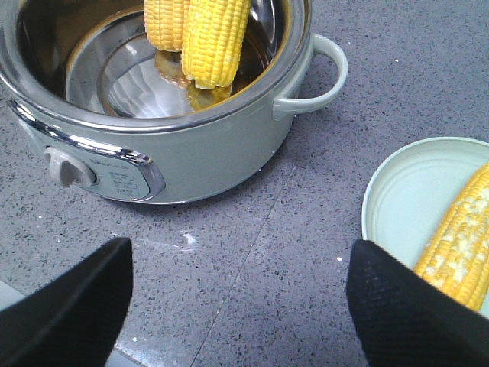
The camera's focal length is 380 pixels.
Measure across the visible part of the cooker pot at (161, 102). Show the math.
Physical size: about 22.1 cm
Edges: (9, 102), (329, 102)
Size in the image = 329 - 9 = 320 px
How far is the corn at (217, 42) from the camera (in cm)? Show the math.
Physical size: about 4.9 cm
Edges: (183, 38), (241, 46)
Size in the image = sqrt((241 - 183)^2 + (46 - 38)^2) = 59 px
Distance from the camera = focal length * physical size / size in the image = 380 * 4.9 / 59 = 31.6 cm
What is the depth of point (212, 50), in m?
0.31
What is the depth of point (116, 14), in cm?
37.4
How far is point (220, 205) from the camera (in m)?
0.36
